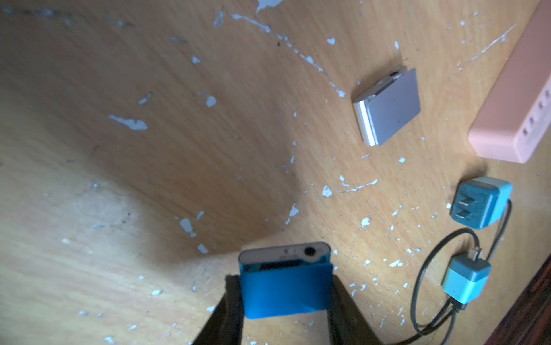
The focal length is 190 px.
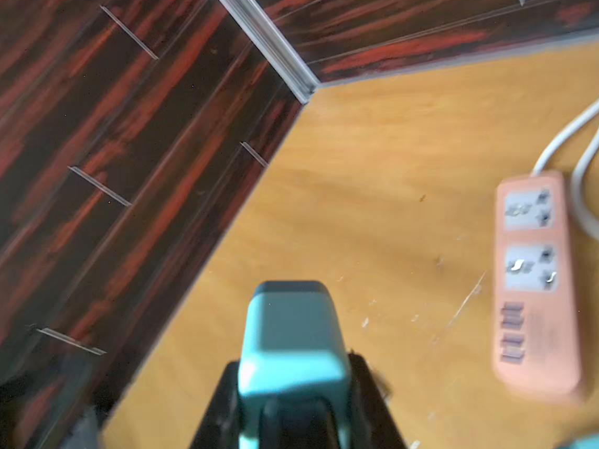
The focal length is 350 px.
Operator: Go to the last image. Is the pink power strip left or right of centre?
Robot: right
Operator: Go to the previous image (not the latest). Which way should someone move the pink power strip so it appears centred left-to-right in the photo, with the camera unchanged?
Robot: left
